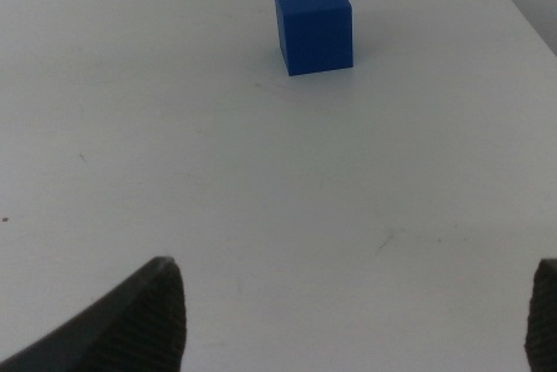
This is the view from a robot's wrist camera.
In the wrist view, how should the gripper be shifted to sit in line with the blue cube? Answer: Left by 1.8 cm / up by 0.3 cm.
I want to know how far the blue cube is from the camera. Answer: Roughly 42.5 cm.
